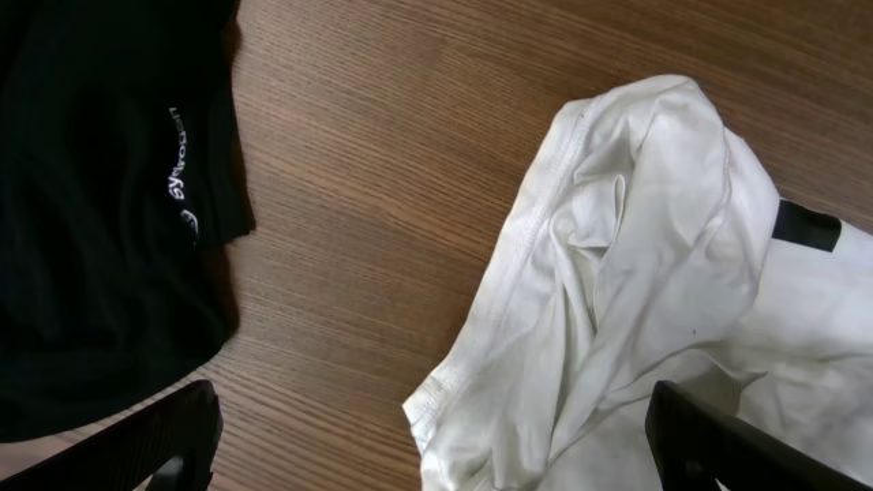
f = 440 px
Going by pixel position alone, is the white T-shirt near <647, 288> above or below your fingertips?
In the picture, the white T-shirt near <647, 288> is above the fingertips.
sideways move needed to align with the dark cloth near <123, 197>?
To line the gripper up with the dark cloth near <123, 197>, it needs to move 16.1 cm left.
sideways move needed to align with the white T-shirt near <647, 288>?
To line the gripper up with the white T-shirt near <647, 288>, it needs to move 10.5 cm right.
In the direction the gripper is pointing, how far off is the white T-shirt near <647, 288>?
Projected onto the approach axis, the distance from the fingertips to the white T-shirt near <647, 288> comes to 11.7 cm.
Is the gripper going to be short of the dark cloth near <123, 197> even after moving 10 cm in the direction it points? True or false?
True.
